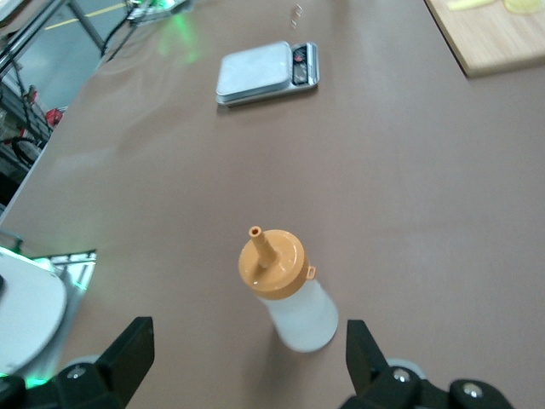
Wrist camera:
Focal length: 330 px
1. How far forward is the bottle at pixel (286,294), measured from the fingertips along where the gripper points?
[A] 1 cm [B] 4 cm [C] 2 cm [D] 8 cm
D
2. Does the hand's line of travel pass the bottle at pixel (286,294) at a distance of 1 cm or less?
[A] No [B] Yes
A
